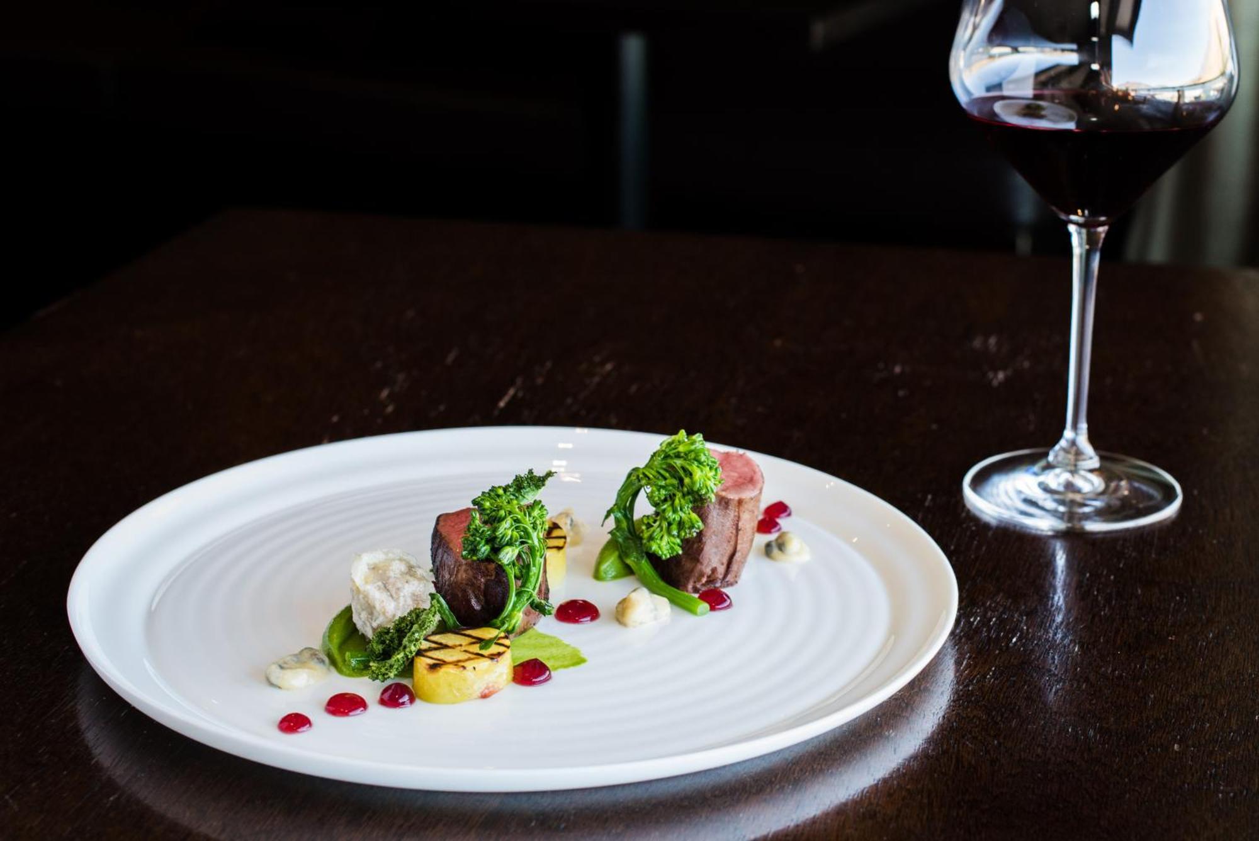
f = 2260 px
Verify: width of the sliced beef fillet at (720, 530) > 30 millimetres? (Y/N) Y.
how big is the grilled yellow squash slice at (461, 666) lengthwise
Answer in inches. 1.2 inches.
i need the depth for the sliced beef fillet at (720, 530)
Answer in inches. 29.1 inches.
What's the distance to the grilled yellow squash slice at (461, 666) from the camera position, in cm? 66.5 centimetres.
